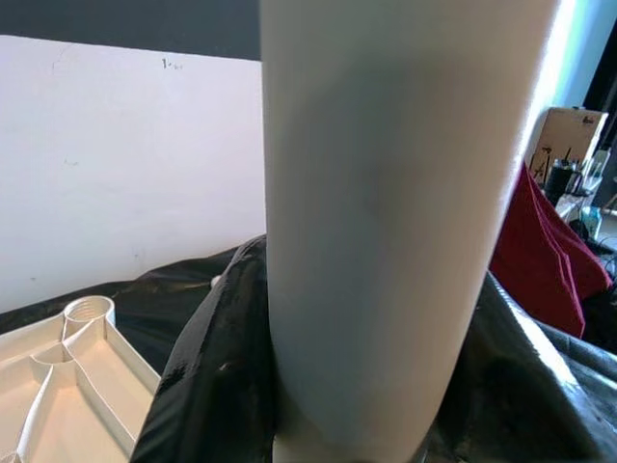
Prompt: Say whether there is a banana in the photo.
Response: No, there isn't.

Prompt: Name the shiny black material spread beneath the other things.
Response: Black plastic sheeting

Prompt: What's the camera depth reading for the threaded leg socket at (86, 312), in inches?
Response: 21.5 in

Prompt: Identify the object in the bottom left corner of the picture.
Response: It is a cream-coloured plastic part with raised ribs and a round threaded socket.

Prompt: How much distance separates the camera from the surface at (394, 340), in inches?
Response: 2.1 in

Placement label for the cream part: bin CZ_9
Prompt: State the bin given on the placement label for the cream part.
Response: CZ_9

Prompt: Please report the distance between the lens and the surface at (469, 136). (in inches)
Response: 2.1 in

